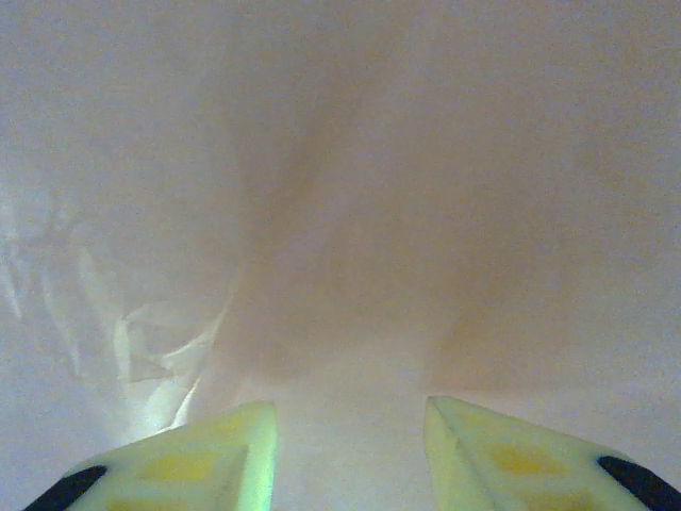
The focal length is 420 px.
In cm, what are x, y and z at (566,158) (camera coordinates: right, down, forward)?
(4.4, -1.9, 8.1)

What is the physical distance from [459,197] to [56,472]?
148 millimetres

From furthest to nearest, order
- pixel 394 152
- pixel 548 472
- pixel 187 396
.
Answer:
pixel 187 396 > pixel 394 152 > pixel 548 472

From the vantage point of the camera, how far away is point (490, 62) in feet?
0.25

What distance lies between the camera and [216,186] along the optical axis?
90 millimetres

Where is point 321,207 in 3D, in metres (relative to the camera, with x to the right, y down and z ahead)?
(-0.005, -0.011, 0.090)

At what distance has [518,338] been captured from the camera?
3.73 inches

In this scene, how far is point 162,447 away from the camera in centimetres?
6.8

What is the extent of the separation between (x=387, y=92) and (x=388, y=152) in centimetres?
1.2

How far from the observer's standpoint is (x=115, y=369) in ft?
0.37

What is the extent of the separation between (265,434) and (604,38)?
9.6cm

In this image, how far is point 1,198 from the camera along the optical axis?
99 mm

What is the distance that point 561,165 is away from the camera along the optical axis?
81 mm

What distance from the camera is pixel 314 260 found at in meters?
0.09

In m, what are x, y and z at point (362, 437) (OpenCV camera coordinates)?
(0.005, 0.048, 0.109)

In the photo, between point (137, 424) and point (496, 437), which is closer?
point (496, 437)

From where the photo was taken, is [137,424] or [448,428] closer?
[448,428]

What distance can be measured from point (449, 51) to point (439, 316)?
5.5cm

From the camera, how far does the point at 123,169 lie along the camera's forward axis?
0.302 feet

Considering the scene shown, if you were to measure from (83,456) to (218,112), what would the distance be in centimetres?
11.4

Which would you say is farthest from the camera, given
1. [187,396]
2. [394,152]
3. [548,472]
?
[187,396]

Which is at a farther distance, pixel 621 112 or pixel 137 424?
pixel 137 424

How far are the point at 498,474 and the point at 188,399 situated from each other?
3.27 inches
